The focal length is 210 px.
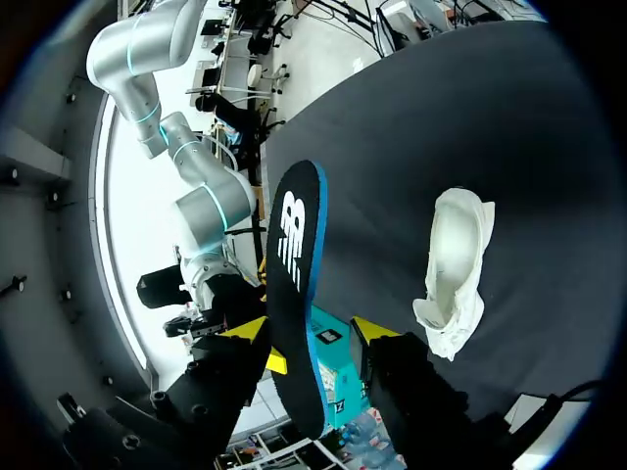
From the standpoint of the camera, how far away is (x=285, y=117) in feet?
7.156

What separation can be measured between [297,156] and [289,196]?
0.586 metres

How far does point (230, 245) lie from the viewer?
3.015 m

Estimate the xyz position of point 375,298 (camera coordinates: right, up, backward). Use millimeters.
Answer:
(153, -139, -468)

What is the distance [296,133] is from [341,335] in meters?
0.649

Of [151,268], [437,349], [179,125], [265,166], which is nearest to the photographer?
[437,349]

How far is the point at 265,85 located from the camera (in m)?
2.450

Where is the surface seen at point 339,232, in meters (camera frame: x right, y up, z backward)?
(0.073, 0.020, -0.544)

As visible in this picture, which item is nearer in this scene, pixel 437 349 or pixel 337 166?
pixel 437 349

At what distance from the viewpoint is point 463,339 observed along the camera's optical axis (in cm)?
24.6

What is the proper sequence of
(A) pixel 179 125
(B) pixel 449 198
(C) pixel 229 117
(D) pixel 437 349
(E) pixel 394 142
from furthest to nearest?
(C) pixel 229 117 > (A) pixel 179 125 > (E) pixel 394 142 > (D) pixel 437 349 > (B) pixel 449 198

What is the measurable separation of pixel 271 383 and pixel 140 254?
283.2cm

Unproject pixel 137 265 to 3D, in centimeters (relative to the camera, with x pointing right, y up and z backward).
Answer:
(-254.1, -37.3, -221.2)

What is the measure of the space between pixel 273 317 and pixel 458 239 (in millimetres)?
257

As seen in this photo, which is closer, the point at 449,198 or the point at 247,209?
the point at 449,198

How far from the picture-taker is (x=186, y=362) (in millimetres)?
2663

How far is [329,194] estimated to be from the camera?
55.2cm

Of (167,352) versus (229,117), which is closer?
(229,117)

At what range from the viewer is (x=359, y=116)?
1.347ft

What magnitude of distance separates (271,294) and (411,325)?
36.5cm

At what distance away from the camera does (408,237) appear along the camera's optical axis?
0.374m

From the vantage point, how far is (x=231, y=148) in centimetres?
217.6

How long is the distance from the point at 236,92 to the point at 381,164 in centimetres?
326.9
